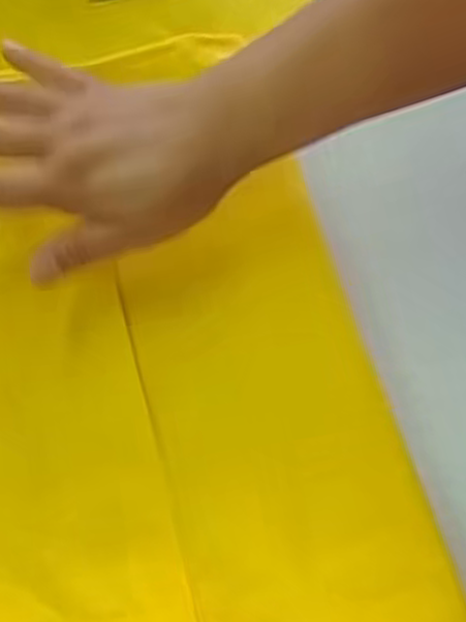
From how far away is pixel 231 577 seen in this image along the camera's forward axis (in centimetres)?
35.3

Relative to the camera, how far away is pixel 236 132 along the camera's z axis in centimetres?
37.4

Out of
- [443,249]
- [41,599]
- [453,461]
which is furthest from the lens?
[443,249]

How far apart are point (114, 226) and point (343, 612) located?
182mm

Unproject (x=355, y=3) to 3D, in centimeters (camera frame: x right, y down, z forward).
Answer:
(5.7, -14.1, 36.7)

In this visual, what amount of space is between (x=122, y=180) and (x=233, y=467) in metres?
0.136

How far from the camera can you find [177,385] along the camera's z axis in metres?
0.396

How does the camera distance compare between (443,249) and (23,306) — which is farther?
(443,249)

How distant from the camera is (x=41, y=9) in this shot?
1.833ft

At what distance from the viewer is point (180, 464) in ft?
1.239

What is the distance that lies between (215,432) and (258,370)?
0.037 m

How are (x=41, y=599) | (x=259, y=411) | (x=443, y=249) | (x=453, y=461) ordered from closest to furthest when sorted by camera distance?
(x=41, y=599)
(x=259, y=411)
(x=453, y=461)
(x=443, y=249)

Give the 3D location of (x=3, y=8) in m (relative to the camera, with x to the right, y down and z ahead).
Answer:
(-0.165, -0.217, 0.552)

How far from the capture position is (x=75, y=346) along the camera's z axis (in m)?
0.395

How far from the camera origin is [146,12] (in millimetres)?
569

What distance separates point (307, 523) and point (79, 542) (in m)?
0.096

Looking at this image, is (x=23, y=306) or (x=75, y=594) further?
(x=23, y=306)

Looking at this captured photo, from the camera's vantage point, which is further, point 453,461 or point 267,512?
point 453,461

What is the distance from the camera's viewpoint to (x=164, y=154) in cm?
37.1

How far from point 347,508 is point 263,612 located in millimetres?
55

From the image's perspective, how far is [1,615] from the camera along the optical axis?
1.129ft

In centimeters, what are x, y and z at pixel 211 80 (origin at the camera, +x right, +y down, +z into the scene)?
(-1.0, -11.2, 38.6)
